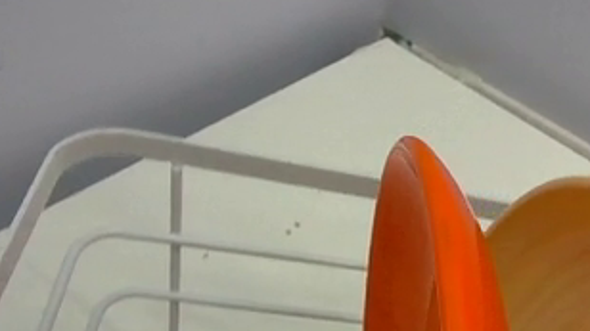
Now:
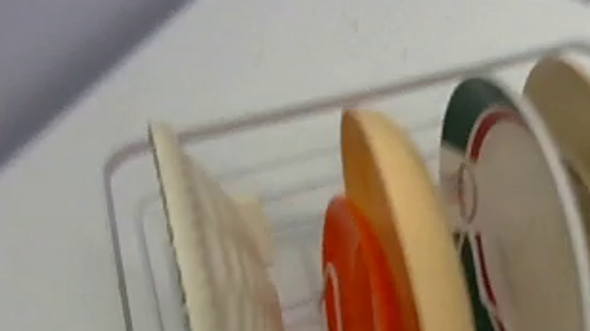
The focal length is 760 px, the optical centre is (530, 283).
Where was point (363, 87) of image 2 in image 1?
hidden
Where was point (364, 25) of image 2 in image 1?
hidden
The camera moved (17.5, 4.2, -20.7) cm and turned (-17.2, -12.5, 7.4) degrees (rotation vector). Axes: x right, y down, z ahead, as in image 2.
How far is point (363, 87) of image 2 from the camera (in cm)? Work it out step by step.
Same point in image 1: hidden, so can't triangulate
Depth ≈ 59.5 cm
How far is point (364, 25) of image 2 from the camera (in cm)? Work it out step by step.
Same point in image 1: hidden, so can't triangulate
Depth ≈ 62.5 cm
